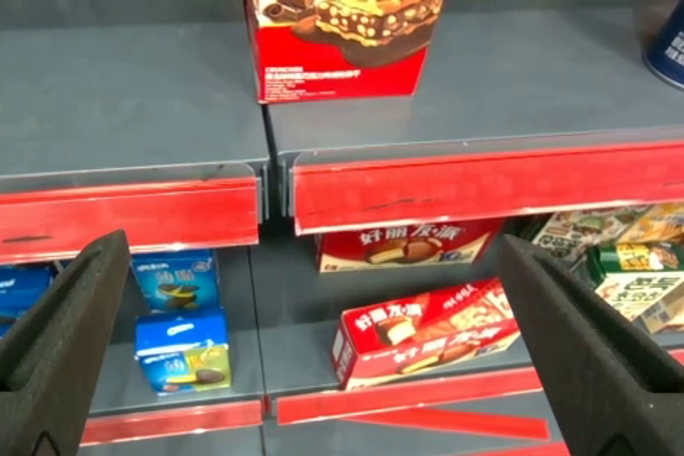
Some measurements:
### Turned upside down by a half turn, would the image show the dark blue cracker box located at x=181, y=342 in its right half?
yes

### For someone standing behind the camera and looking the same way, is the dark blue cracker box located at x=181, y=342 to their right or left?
left

